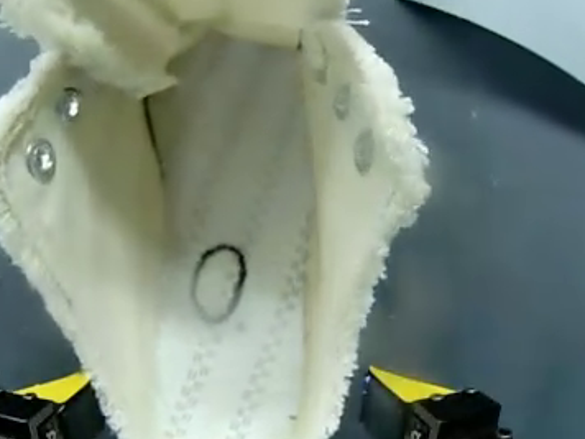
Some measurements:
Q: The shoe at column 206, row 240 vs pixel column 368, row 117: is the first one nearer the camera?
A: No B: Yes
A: A
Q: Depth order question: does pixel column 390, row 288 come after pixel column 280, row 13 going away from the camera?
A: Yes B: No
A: A
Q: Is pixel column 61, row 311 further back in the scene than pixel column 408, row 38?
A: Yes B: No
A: B
